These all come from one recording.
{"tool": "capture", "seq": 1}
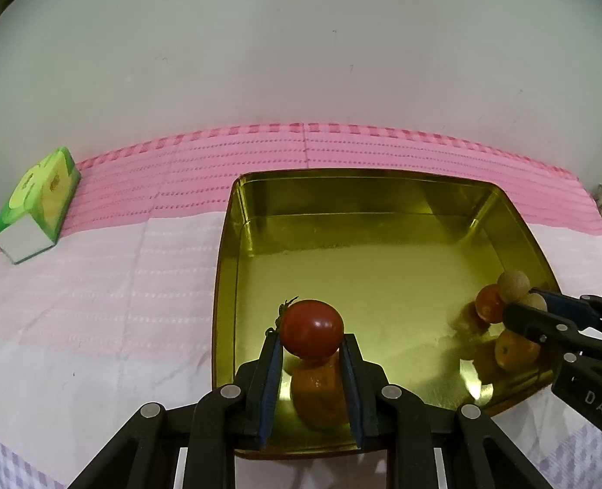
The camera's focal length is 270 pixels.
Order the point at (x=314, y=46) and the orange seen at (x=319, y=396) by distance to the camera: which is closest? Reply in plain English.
Of the two, the point at (x=314, y=46) and the orange seen at (x=319, y=396), the one nearest the camera is the orange seen at (x=319, y=396).
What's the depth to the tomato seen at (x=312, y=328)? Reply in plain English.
The range from the camera to the tomato seen at (x=312, y=328) is 10.6 cm.
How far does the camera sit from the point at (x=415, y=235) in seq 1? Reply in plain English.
The point at (x=415, y=235) in seq 1 sits 21.9 cm from the camera.
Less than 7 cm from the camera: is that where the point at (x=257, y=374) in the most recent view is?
no
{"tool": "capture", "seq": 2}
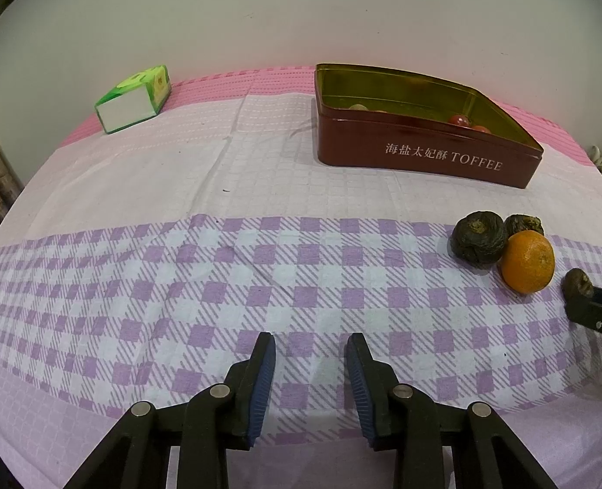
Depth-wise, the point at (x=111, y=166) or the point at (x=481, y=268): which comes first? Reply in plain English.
The nearer to the camera, of the point at (x=111, y=166) and the point at (x=481, y=268), is the point at (x=481, y=268).
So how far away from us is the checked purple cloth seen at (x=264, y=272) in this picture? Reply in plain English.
The checked purple cloth seen at (x=264, y=272) lies at roughly 15.1 cm from the camera.
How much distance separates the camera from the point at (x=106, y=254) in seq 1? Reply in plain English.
The estimated depth of the point at (x=106, y=254) in seq 1 from the camera is 20.2 cm.
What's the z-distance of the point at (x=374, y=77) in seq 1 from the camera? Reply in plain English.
The z-distance from the camera to the point at (x=374, y=77) in seq 1 is 27.8 cm.
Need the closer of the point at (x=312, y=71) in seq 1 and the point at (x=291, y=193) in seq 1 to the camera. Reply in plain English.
The point at (x=312, y=71) in seq 1 and the point at (x=291, y=193) in seq 1 differ in depth, and the closer of them is the point at (x=291, y=193) in seq 1.
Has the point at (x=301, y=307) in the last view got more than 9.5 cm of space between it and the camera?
yes
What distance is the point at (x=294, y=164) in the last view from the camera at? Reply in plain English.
The point at (x=294, y=164) in the last view sits 21.8 cm from the camera.
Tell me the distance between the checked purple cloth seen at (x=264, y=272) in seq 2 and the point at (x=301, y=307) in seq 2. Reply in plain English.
The actual distance between the checked purple cloth seen at (x=264, y=272) in seq 2 and the point at (x=301, y=307) in seq 2 is close to 3.0 cm.
